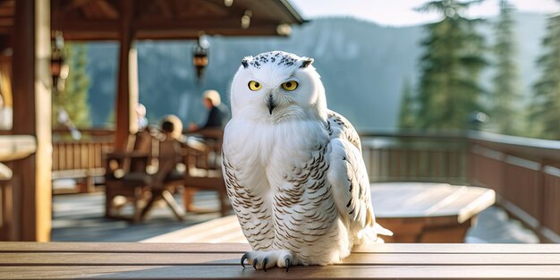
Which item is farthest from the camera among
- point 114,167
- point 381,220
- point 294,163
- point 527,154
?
point 114,167

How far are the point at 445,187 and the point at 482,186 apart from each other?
3464 mm

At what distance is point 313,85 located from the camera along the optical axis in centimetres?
151

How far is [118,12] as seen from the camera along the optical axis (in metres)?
8.53

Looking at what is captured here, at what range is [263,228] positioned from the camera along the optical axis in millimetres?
1620

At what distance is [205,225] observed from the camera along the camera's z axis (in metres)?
3.57

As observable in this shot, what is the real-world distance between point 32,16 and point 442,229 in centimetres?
281

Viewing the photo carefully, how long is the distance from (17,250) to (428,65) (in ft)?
75.1

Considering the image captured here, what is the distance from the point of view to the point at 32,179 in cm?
395

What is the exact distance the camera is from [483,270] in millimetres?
1603

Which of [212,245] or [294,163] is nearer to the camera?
[294,163]

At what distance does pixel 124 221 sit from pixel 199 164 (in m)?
1.76

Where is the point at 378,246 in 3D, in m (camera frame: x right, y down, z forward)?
(0.29, 0.32, 1.93)

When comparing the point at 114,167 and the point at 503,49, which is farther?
the point at 503,49

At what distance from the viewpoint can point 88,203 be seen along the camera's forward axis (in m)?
8.15

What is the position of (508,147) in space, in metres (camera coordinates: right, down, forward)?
(2.17, 0.07, 6.16)

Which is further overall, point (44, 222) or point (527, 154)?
point (527, 154)

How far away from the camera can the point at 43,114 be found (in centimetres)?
412

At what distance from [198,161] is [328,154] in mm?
6841

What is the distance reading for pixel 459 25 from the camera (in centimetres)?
2297

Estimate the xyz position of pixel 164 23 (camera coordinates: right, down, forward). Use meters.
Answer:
(-1.54, -1.55, 8.60)

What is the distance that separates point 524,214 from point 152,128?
451 cm

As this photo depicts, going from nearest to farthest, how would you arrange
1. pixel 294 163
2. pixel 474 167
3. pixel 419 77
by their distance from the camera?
pixel 294 163 < pixel 474 167 < pixel 419 77
